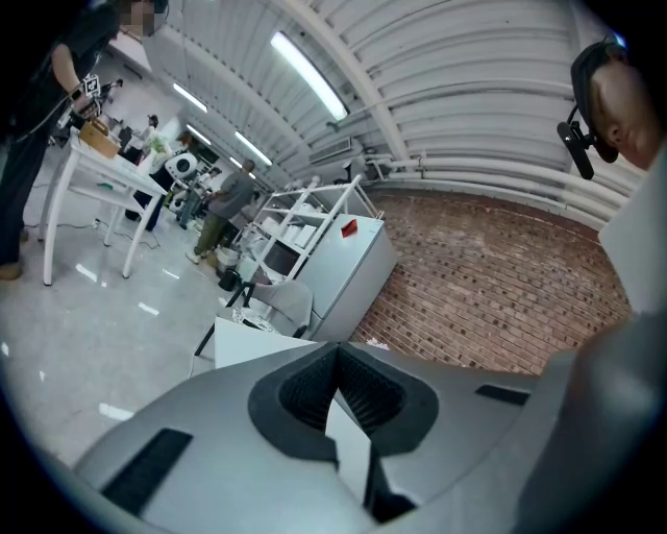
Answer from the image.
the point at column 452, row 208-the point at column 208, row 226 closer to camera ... The point at column 452, row 208
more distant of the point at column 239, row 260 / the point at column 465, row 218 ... The point at column 239, row 260
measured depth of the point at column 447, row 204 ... 152 centimetres
